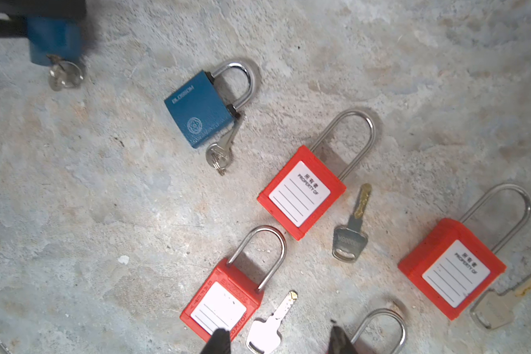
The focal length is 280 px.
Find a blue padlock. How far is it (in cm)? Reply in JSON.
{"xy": [201, 114], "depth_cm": 18.8}
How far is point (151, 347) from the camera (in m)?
0.218
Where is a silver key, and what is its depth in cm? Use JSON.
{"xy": [350, 239], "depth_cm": 19.4}
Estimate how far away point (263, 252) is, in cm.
20.3
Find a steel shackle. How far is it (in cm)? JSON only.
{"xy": [262, 227], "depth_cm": 19.1}
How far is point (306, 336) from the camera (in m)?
0.204
